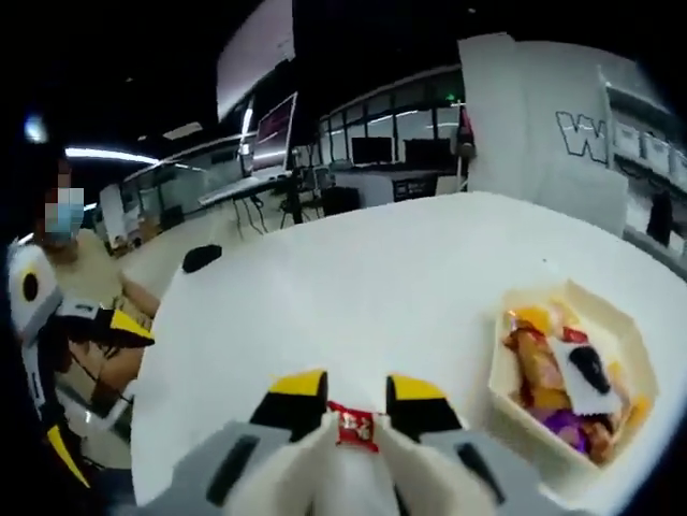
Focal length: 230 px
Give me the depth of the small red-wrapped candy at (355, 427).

105 millimeters.

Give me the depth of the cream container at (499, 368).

130 millimeters.

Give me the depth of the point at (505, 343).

152 millimeters.

